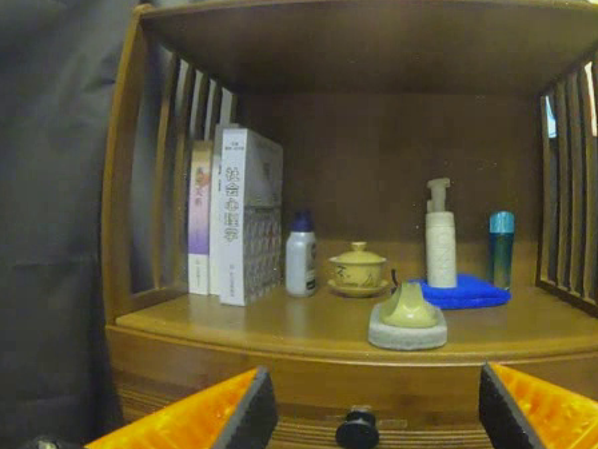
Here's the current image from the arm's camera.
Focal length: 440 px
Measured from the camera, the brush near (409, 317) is 387 mm away.
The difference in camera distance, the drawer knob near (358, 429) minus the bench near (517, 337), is -60 mm.
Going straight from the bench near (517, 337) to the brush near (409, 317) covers 123 mm.
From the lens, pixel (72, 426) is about 885 mm away.
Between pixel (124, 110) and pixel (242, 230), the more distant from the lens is pixel (242, 230).
